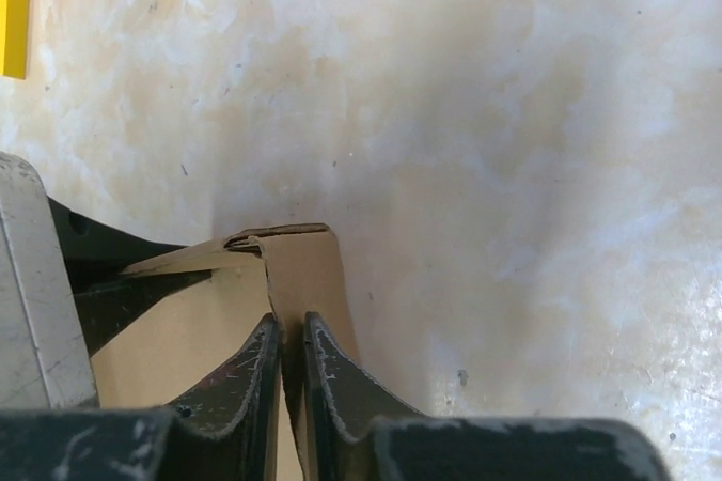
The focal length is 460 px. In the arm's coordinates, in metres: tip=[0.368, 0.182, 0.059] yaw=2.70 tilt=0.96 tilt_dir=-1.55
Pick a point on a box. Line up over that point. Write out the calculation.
Box: at (276, 266)
Where the gripper would land: (293, 323)
Offset right in the image ≈ -0.003 m
Offset up in the image ≈ 0.018 m
Image right, in the arm's axes = (cos(yaw), sin(yaw)) = (cos(2.70), sin(2.70)) = (-0.904, 0.427)
Image up, in the arm's axes = (-sin(yaw), cos(yaw)) = (-0.427, -0.904)
Move = offset right × image right + offset up × image up = -0.003 × (-0.904, 0.427) + 0.018 × (-0.427, -0.904) = (-0.005, -0.018) m
Goal = tip + move = (0.368, 0.182) + (-0.005, -0.018) = (0.363, 0.164) m
Length of the move = √((-0.005)² + (-0.018)²) = 0.019 m
Lined up before the move (within 0.02 m)? 0.019 < 0.02, so yes
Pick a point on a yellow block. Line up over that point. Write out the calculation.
Yellow block: at (4, 24)
Where the gripper would land: (293, 323)
Offset right in the image ≈ -0.227 m
Offset up in the image ≈ 0.157 m
Image right, in the arm's axes = (cos(yaw), sin(yaw)) = (cos(2.70), sin(2.70)) = (-0.904, 0.427)
Image up, in the arm's axes = (-sin(yaw), cos(yaw)) = (-0.427, -0.904)
Move = offset right × image right + offset up × image up = -0.227 × (-0.904, 0.427) + 0.157 × (-0.427, -0.904) = (0.138, -0.239) m
Goal = tip + move = (0.368, 0.182) + (0.138, -0.239) = (0.506, -0.057) m
Length of the move = √(0.138² + (-0.239)²) = 0.276 m
Lined up before the move (within 0.02 m)? 0.276 ≥ 0.02, so no
